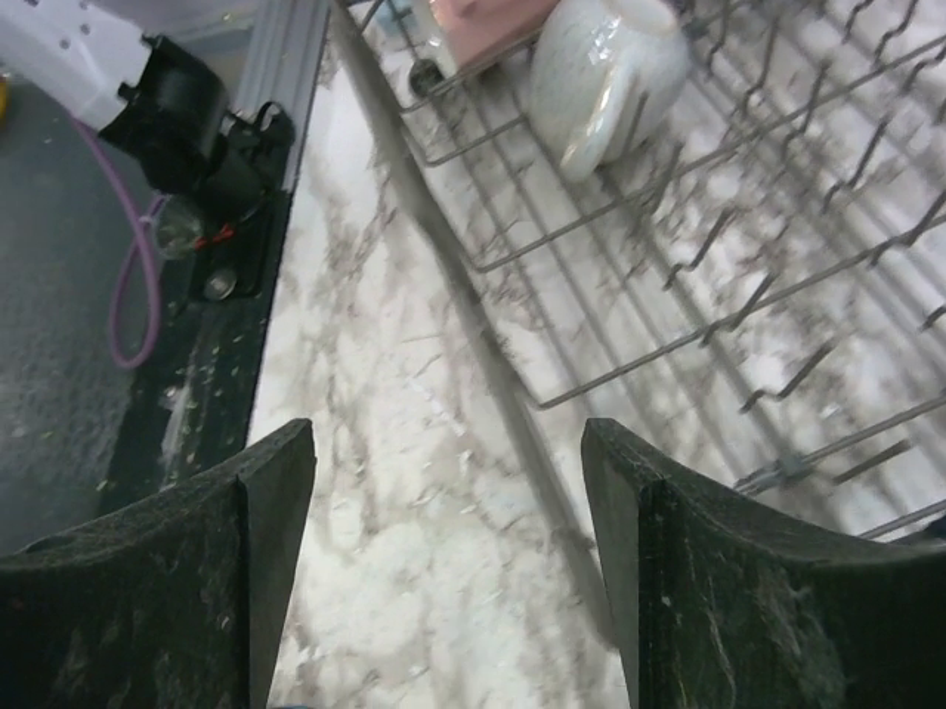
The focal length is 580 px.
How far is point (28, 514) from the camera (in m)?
0.48
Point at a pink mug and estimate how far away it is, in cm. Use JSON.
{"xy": [467, 33], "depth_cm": 39.9}
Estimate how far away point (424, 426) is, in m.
0.41
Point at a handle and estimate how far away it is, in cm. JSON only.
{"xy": [589, 141], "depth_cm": 34.1}
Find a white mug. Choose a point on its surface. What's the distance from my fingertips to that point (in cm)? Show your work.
Where the fingertips would meet: at (449, 428), depth: about 14.9 cm
White mug: at (606, 52), depth: about 32.8 cm
Forward = object depth - fingertip depth = 32.8 - 14.9 = 17.9 cm
Right of the fingertips: about 8.1 cm
Down from the fingertips: about -19.1 cm
Distance = sqrt(forward^2 + right^2 + down^2) = sqrt(17.9^2 + 8.1^2 + (-19.1)^2) = 27.4 cm
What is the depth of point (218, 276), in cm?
50.8
